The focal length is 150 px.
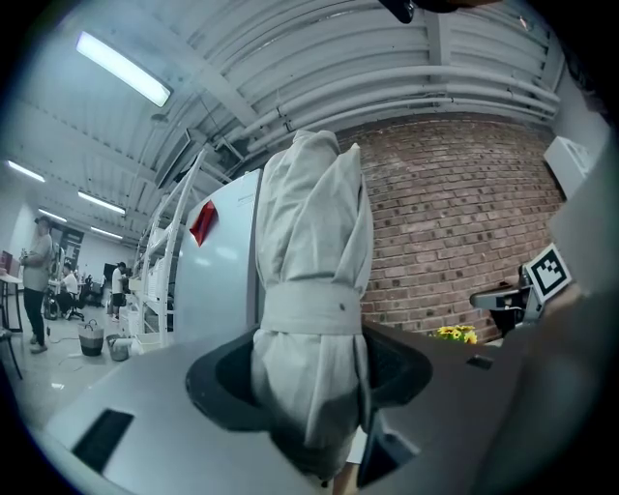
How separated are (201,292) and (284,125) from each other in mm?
1454

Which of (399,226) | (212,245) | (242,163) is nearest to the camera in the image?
(212,245)

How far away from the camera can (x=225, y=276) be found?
1.267ft

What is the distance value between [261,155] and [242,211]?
5.298ft

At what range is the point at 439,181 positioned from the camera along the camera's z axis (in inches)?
28.13

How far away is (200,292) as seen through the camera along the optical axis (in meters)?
0.424

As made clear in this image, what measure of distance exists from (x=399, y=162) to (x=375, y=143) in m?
0.293

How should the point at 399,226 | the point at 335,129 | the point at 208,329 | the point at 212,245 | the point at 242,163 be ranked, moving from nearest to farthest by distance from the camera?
the point at 208,329
the point at 212,245
the point at 399,226
the point at 335,129
the point at 242,163

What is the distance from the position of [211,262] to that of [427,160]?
1.371 m

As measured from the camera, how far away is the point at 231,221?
43.2 cm

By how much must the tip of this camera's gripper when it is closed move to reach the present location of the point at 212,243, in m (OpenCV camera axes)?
(-0.347, -0.069, 0.342)

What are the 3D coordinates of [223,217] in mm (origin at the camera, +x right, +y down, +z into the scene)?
(-297, -106, 456)

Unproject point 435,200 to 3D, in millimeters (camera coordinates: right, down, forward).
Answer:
(770, -289, 710)

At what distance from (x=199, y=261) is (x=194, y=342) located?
0.305 meters

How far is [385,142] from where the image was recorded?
94.5 cm

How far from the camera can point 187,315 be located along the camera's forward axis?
0.440 meters

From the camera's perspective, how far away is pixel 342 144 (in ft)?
3.670

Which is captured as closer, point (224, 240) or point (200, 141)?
point (224, 240)

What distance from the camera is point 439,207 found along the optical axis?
2.271 feet

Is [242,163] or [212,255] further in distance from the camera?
[242,163]

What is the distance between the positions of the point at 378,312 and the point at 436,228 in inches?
23.09

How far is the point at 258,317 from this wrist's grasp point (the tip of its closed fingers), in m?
0.339

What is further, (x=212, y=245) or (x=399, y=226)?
(x=399, y=226)

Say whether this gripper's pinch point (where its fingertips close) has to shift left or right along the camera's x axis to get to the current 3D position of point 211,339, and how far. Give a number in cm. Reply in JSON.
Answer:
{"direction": "left", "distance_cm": 31.7}

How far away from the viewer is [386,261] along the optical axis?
0.772 m

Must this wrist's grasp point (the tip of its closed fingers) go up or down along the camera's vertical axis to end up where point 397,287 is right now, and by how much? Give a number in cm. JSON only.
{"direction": "down", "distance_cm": 16.5}

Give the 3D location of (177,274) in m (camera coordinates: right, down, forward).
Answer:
(-0.616, 0.123, 0.536)
